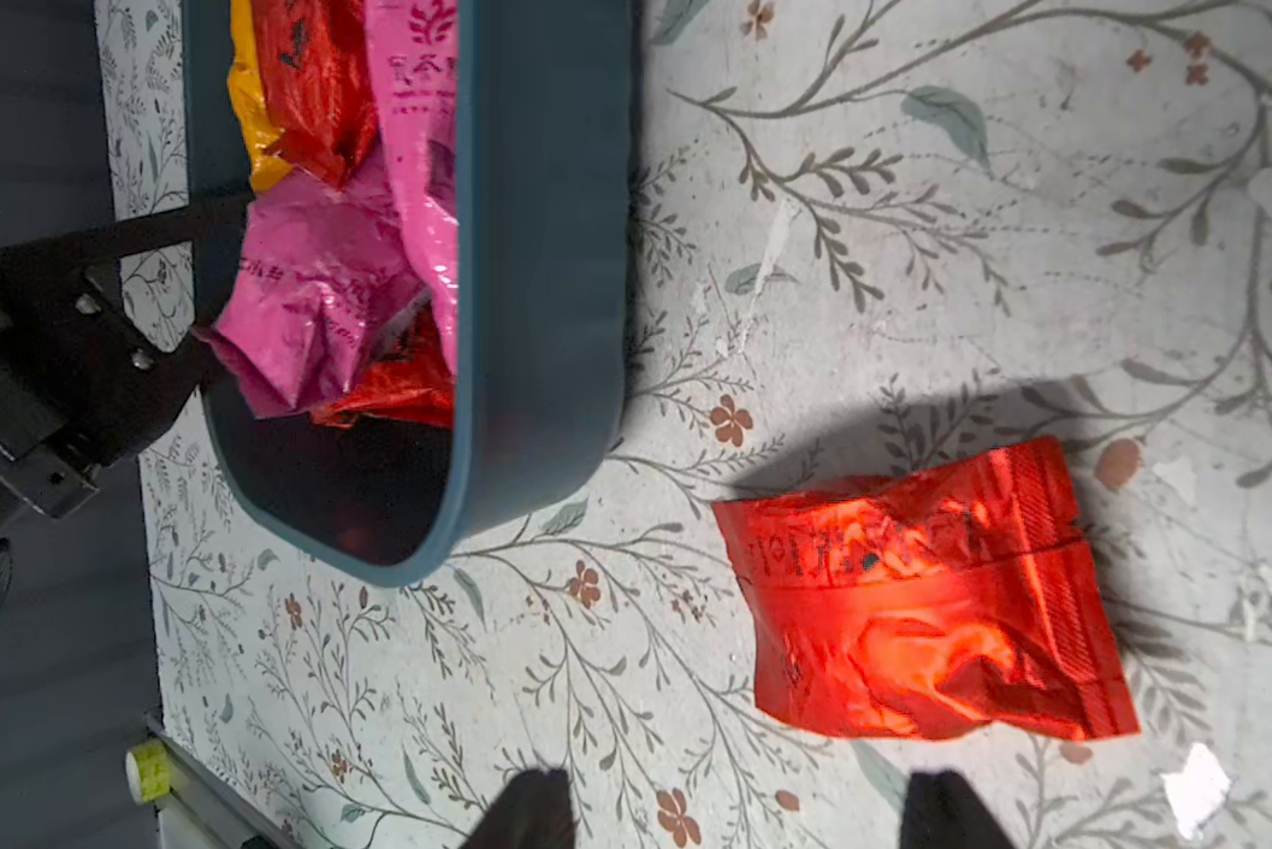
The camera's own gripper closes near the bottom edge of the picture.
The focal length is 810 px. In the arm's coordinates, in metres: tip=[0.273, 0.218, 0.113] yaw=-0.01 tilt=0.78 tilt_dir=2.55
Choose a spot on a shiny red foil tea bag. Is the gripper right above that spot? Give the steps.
Shiny red foil tea bag: at (918, 588)
Where the gripper would land: (1023, 601)
Offset right in the picture ≈ -0.019 m
Offset up in the picture ≈ 0.001 m
Picture right, in the arm's axes = (cos(yaw), sin(yaw)) = (cos(-0.01), sin(-0.01)) = (1.000, -0.010)
Picture up, in the arm's axes = (-sin(yaw), cos(yaw)) = (0.010, 1.000)
Move = offset right × picture right + offset up × picture up = -0.019 × (1.000, -0.010) + 0.001 × (0.010, 1.000) = (-0.019, 0.001) m
New position = tip + move = (0.273, 0.218) + (-0.019, 0.001) = (0.254, 0.219) m
Distance to move = √((-0.019)² + 0.001²) = 0.019 m
Lined up (within 0.02 m)? 0.019 < 0.02, so yes
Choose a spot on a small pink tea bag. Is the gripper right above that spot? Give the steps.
Small pink tea bag: at (325, 301)
Where the gripper would land: (1023, 601)
Offset right in the picture ≈ -0.188 m
Offset up in the picture ≈ 0.054 m
Picture right, in the arm's axes = (cos(yaw), sin(yaw)) = (cos(-0.01), sin(-0.01)) = (1.000, -0.010)
Picture up, in the arm's axes = (-sin(yaw), cos(yaw)) = (0.010, 1.000)
Move = offset right × picture right + offset up × picture up = -0.188 × (1.000, -0.010) + 0.054 × (0.010, 1.000) = (-0.187, 0.056) m
New position = tip + move = (0.273, 0.218) + (-0.187, 0.056) = (0.086, 0.274) m
Distance to move = √((-0.187)² + 0.056²) = 0.195 m
Lined up (within 0.02 m)? 0.195 ≥ 0.02, so no
